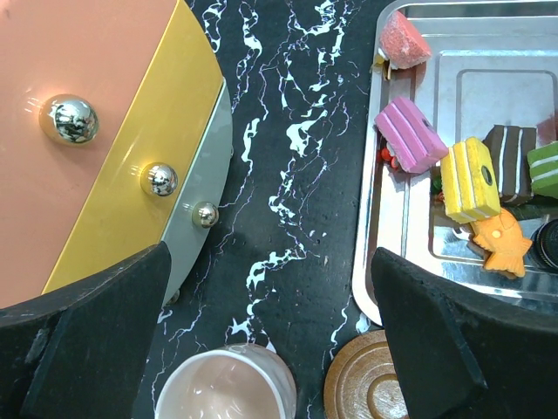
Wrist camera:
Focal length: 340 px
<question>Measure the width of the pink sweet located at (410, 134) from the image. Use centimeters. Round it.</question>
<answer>4 centimeters</answer>
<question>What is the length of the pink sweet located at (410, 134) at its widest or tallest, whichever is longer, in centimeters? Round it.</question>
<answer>7 centimeters.</answer>
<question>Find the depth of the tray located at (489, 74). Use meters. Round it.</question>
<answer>The tray located at (489, 74) sits about 0.34 meters away.</answer>
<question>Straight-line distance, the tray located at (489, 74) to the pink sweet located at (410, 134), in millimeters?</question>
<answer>126 millimeters</answer>
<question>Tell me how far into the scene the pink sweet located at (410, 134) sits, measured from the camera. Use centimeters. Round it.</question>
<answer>Depth: 30 centimeters.</answer>
